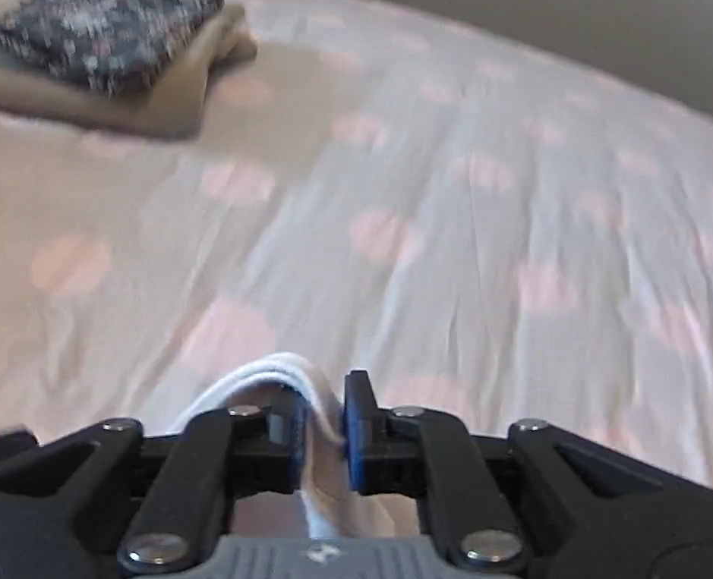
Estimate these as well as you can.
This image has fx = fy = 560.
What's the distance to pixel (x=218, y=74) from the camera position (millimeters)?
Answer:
677 millimeters
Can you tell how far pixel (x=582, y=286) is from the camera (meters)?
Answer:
0.505 meters
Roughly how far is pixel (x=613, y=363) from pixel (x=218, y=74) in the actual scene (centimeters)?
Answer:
57.0 centimeters
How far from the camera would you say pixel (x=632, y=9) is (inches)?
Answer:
56.5 inches
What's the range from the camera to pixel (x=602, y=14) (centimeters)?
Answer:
148.3 centimeters
